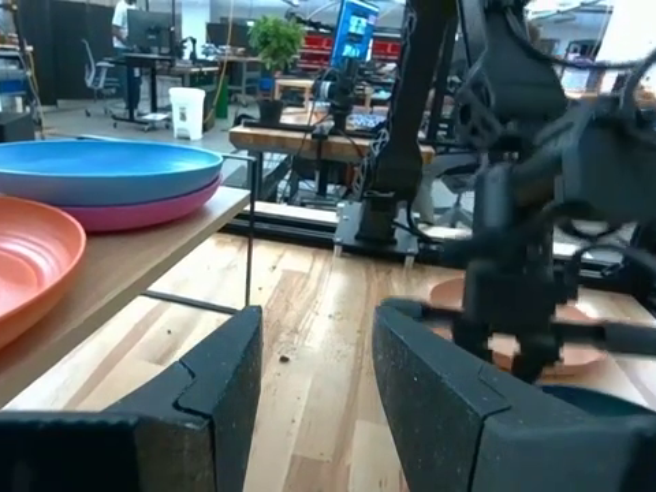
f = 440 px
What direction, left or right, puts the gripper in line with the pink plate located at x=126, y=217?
left

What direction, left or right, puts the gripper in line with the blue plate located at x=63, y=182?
left

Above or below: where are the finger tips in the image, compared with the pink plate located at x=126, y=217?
below

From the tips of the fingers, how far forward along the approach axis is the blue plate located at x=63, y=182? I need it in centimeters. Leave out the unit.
17.8

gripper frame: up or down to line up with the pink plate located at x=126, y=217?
down

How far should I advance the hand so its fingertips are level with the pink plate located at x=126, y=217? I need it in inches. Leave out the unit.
7.6

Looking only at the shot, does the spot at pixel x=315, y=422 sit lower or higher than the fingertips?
lower

